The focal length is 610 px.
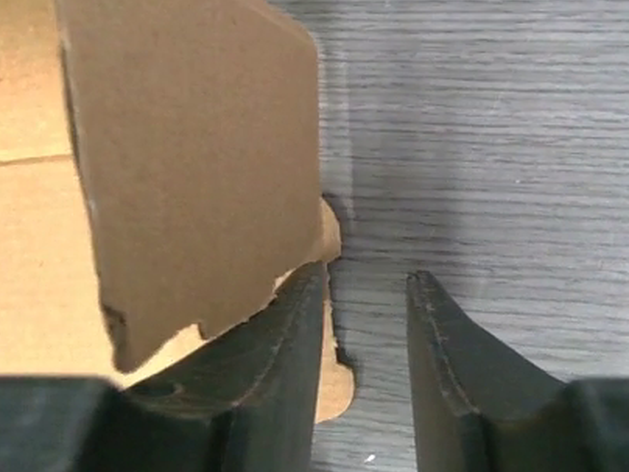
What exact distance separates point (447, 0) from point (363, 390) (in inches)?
3.86

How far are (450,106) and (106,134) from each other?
0.283 ft

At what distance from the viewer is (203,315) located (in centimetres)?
10.1

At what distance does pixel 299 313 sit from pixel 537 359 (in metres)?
0.07

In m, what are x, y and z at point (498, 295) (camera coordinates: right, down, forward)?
(0.045, 0.014, 0.145)

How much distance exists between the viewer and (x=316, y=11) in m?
0.14

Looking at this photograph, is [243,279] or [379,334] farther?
[379,334]

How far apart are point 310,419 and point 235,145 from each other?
5.7 centimetres

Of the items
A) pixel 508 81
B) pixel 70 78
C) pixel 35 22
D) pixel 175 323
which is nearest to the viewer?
pixel 70 78

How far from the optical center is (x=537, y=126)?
13.5cm

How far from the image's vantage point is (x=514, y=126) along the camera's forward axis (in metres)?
0.14

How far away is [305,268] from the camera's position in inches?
5.77

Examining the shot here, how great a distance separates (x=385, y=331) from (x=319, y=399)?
0.081 feet

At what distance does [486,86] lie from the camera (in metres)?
0.14

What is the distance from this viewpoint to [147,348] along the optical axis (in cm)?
8.9

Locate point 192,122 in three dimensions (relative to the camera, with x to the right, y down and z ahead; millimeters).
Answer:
(-19, -17, 95)

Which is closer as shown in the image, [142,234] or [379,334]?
[142,234]

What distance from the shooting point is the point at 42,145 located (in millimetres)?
165

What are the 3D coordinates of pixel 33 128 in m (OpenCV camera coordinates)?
(-0.073, -0.028, 0.165)

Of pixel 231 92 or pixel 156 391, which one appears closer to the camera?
pixel 156 391

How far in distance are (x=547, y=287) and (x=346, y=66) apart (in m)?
0.07

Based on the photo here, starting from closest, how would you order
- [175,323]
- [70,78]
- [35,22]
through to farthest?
1. [70,78]
2. [175,323]
3. [35,22]

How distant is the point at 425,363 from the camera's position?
0.10 metres
